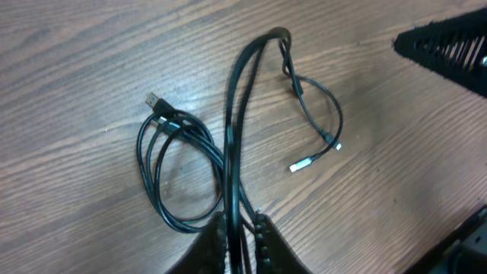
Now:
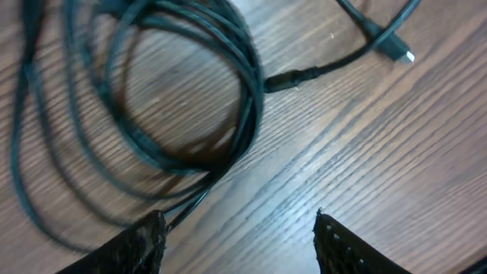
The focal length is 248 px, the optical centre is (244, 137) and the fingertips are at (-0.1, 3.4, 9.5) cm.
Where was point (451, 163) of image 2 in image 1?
[329, 246]
